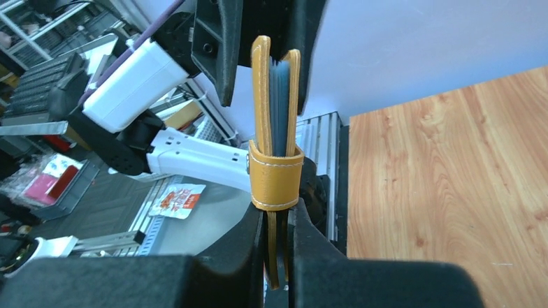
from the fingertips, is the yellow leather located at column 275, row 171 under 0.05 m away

Yep.

